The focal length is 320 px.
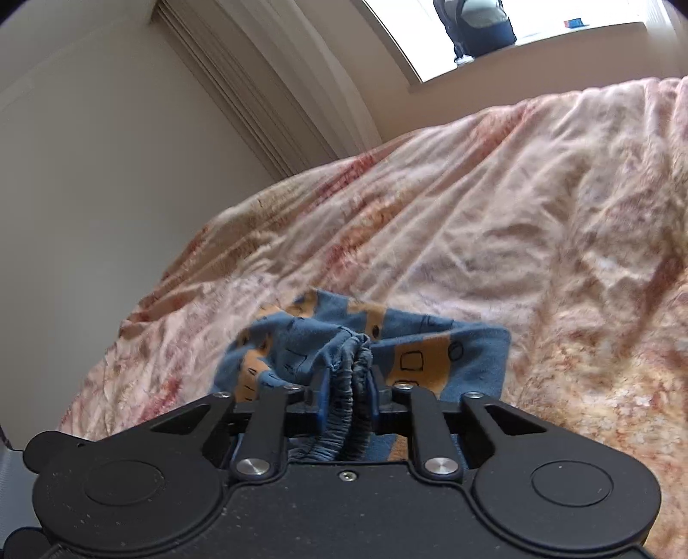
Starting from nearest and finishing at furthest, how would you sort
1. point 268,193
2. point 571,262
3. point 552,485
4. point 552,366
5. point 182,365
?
point 552,485 < point 552,366 < point 571,262 < point 182,365 < point 268,193

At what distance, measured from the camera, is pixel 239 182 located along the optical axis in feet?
7.03

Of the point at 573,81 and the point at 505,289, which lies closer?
the point at 505,289

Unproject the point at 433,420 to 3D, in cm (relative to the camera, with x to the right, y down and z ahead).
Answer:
(2.2, 3.2, 7.5)

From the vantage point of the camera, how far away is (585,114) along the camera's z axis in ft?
0.74

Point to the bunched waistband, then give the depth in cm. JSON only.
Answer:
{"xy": [355, 361], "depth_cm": 14.1}

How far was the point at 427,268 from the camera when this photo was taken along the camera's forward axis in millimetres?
242

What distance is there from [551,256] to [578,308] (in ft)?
0.15

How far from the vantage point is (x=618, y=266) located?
0.440ft

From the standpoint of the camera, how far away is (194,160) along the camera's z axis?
190.8 cm

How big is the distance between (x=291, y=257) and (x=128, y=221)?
1.80 metres

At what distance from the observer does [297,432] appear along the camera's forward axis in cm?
9.1

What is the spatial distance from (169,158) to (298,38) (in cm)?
114.2

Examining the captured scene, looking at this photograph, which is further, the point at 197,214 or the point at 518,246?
the point at 197,214

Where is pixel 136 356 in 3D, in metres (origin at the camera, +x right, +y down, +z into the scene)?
(-0.490, 0.143, 0.619)

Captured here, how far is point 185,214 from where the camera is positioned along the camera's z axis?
1.89 meters

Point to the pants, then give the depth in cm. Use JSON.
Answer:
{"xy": [430, 353], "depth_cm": 16.8}

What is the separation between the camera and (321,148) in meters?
1.93

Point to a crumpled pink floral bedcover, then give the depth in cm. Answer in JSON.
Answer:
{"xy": [473, 194], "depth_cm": 26.5}

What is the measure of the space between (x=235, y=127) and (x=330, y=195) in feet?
6.91
